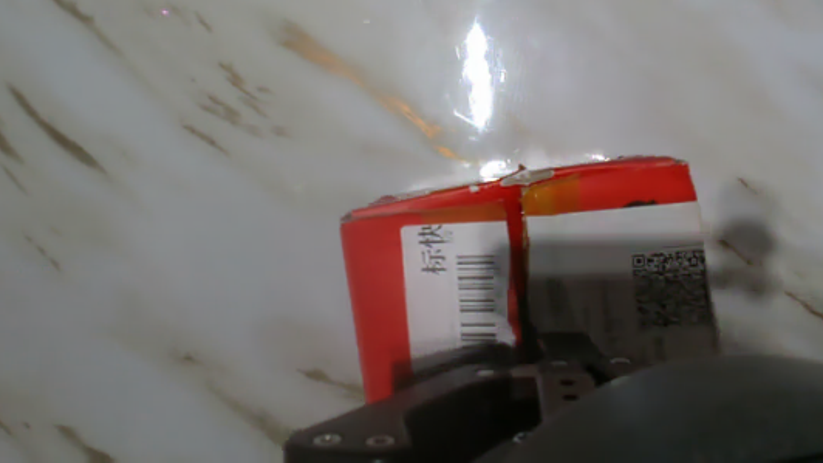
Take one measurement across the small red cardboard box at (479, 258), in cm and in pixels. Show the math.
True size ≈ 12.5 cm
Edge pixels: (354, 310), (689, 173)
Size in pixels = √((689 − 354)² + (310 − 173)²) = 362 px
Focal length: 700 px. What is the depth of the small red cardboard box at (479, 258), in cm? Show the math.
Distance = focal length × true size ÷ size in pixels = 700 × 12.5 ÷ 362 = 24.2 cm
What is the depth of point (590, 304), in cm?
23.4
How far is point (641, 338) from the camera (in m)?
0.23
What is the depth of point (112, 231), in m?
0.40
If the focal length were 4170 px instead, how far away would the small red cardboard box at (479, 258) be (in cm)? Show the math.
Distance = focal length × true size ÷ size in pixels = 4170 × 12.5 ÷ 362 = 144.0 cm
